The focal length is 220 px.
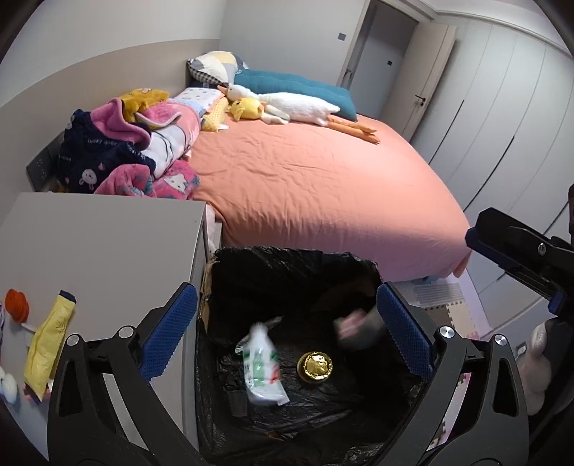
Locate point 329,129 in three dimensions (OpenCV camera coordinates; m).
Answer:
(0.277, -0.661, 1.363)

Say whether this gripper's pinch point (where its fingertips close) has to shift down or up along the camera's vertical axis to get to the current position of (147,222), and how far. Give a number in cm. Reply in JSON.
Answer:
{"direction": "up", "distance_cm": 4.3}

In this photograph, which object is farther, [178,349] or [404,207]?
[404,207]

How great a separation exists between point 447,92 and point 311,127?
1.717 m

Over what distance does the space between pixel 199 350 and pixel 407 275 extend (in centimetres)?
119.3

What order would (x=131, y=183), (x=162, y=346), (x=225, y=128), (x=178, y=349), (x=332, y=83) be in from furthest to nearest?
(x=332, y=83) → (x=225, y=128) → (x=131, y=183) → (x=178, y=349) → (x=162, y=346)

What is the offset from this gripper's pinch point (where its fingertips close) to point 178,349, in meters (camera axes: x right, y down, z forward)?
(-0.108, 0.085, 0.044)

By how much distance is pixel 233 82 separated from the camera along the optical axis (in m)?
1.374

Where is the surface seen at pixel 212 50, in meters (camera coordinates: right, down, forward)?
(-0.775, -1.819, 1.610)

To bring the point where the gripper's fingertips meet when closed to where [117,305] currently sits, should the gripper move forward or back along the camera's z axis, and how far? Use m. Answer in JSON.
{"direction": "forward", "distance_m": 0.049}

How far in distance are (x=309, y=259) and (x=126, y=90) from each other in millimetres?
940

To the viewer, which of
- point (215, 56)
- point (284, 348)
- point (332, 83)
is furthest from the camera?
point (332, 83)

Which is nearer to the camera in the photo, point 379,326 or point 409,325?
point 409,325

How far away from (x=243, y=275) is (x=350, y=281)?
8.46 inches

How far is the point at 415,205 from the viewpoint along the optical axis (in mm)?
1013

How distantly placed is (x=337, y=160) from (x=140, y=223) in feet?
3.371

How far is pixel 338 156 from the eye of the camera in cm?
113.8

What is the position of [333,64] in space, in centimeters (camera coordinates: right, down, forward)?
(55.6, -202.9, 214.8)

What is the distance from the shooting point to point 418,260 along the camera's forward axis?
103.8 centimetres

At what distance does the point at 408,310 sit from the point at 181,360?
202 mm

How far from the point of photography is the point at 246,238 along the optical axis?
769 mm

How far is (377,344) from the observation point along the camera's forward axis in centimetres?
40.4

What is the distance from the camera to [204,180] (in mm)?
756

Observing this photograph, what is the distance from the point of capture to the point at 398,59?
9.178ft

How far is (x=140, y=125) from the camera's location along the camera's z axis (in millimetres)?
392

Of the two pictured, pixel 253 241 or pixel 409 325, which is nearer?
pixel 409 325

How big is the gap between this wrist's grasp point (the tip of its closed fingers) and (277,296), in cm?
35.8
